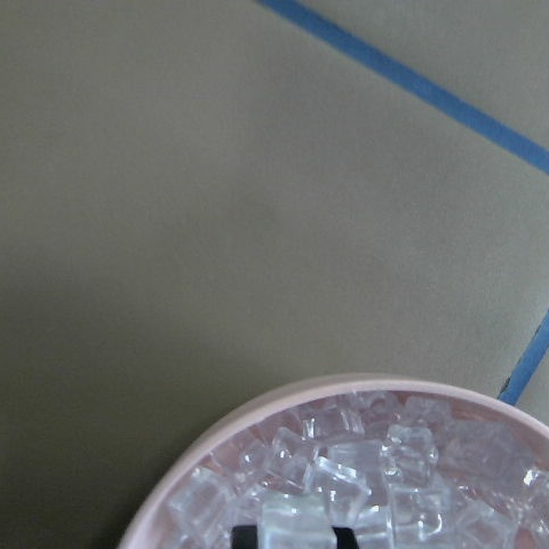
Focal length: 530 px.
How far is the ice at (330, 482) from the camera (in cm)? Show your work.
Physical size ≈ 2.5 cm
Opposite edges: (312, 464), (358, 510)
Size in the image = √((358 - 312)² + (510 - 464)²) = 65 px
Depth = focal length × physical size / size in the image = 530 × 2.5 / 65 = 20.4 cm
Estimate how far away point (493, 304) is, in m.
0.280
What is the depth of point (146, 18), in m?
0.260
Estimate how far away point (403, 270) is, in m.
0.276
